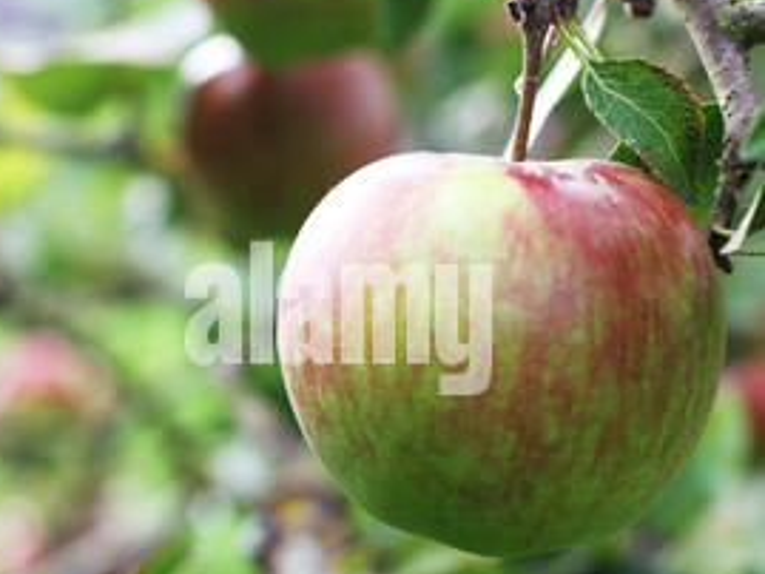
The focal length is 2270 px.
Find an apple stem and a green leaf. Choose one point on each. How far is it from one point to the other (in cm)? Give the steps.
Apple stem: at (527, 89), depth ≈ 37.8 cm
Green leaf: at (103, 61), depth ≈ 64.6 cm
Offset in the image plane ≈ 10.6 cm
Depth offset = 64.6 - 37.8 = 26.8 cm
Straight-line distance = √(offset in the image plane² + depth offset²) = √(10.6² + 26.8²) = 28.8 cm
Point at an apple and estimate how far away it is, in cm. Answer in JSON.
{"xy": [524, 308], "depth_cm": 36.5}
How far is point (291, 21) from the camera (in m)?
0.574
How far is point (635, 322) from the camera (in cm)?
36.7
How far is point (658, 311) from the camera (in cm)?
36.8
